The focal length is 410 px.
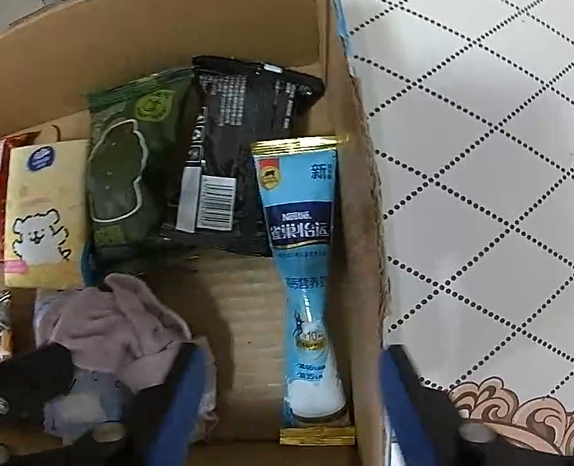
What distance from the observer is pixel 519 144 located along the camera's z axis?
233mm

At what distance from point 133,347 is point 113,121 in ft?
0.42

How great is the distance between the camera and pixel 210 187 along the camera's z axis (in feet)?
0.68

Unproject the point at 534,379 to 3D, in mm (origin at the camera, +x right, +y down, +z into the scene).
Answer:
(163, 95, 219)

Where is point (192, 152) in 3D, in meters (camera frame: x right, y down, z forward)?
(-0.050, -0.043, 0.209)

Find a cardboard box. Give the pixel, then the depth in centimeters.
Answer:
[136,20], 18.2 centimeters

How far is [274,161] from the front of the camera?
7.97 inches

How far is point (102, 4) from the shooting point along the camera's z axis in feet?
0.54

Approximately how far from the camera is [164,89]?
0.22 metres

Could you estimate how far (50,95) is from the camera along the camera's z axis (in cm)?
23.4

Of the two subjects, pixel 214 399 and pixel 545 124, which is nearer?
pixel 214 399

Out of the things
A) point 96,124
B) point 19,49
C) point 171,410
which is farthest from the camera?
point 96,124

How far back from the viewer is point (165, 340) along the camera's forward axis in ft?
0.65

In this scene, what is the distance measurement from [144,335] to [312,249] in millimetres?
96

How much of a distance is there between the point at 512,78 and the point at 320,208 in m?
0.17

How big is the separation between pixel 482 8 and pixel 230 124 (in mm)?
208

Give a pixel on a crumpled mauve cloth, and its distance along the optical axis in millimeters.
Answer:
[128, 321], 197 millimeters

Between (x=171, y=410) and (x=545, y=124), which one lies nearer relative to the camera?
(x=171, y=410)

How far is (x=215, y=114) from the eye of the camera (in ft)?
0.69

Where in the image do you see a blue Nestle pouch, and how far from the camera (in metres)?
(304, 277), 0.196 metres
